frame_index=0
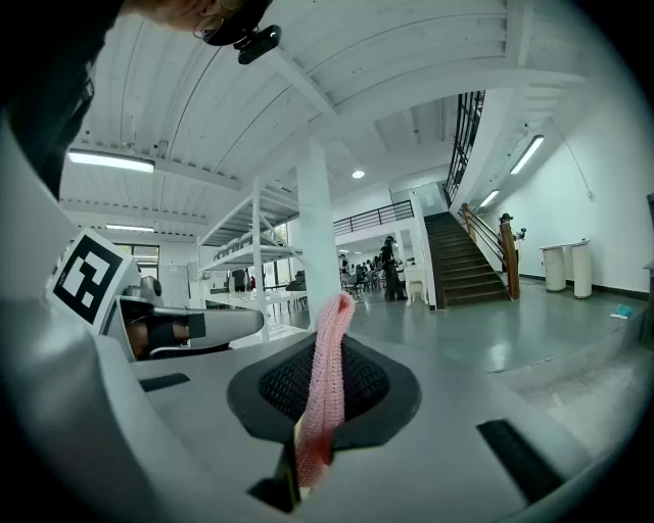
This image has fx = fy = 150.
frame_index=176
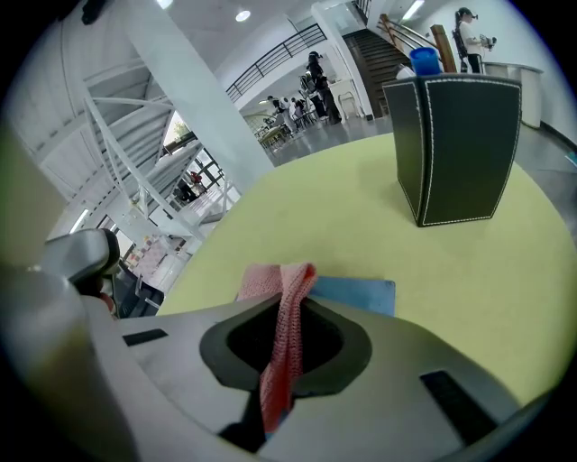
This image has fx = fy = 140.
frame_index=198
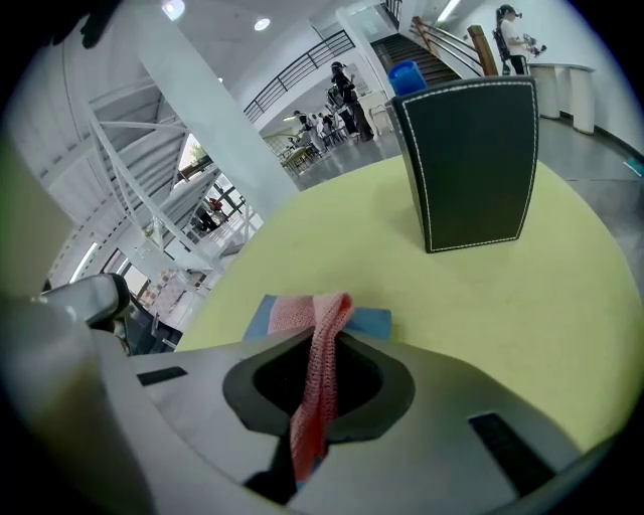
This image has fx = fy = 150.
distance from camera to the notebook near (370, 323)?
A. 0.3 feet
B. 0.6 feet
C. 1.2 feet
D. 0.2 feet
A.

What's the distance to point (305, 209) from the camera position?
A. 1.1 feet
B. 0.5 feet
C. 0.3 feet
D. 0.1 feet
A.

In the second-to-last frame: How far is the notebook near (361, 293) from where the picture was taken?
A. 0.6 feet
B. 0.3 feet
B.

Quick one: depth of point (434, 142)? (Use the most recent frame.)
0.2 feet

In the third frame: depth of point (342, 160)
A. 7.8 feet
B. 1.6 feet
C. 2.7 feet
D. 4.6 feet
A.

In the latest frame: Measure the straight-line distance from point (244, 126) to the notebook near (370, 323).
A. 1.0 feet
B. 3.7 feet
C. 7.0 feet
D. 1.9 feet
B.

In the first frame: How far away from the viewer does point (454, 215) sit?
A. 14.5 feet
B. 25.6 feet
A.

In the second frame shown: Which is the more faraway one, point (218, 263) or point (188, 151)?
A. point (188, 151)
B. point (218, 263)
A.

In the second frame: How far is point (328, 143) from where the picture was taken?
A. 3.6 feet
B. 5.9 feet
B.

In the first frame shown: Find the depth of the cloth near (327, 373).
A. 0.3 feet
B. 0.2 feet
A.

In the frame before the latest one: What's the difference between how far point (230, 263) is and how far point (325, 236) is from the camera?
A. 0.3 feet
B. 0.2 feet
B.

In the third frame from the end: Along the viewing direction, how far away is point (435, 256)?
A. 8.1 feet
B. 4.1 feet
A.

